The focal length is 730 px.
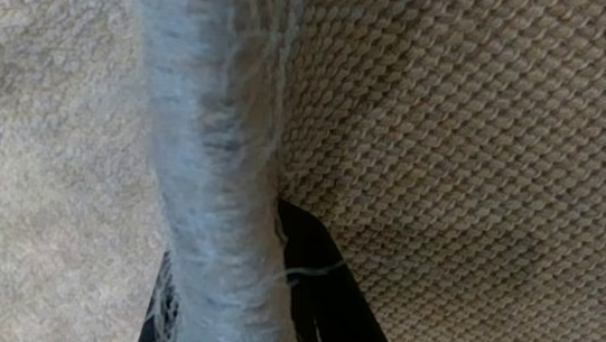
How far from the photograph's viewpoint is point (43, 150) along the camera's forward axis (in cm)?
27.1

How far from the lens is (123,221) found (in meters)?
0.29

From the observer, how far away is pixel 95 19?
0.24 metres

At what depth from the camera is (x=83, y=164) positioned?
0.901 feet

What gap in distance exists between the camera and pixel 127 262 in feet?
1.00

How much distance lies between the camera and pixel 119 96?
25.8cm

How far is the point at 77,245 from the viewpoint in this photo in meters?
0.30

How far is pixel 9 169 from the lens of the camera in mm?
277
